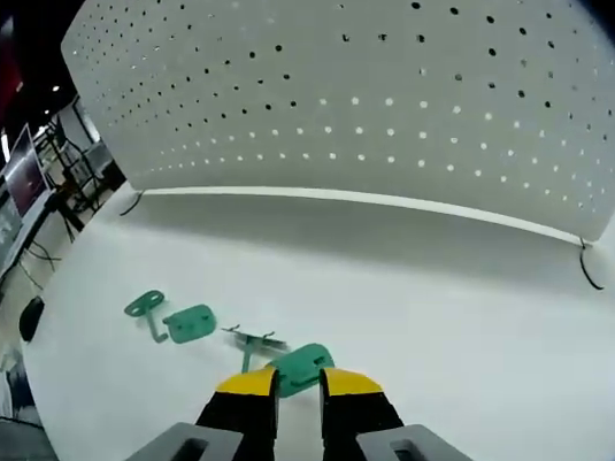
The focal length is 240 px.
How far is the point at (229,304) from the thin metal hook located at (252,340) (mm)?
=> 44
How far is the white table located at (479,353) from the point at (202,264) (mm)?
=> 241
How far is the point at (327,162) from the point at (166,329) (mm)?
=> 207
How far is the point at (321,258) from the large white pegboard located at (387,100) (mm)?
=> 135
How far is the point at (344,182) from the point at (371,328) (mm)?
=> 136
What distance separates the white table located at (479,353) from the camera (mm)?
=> 113
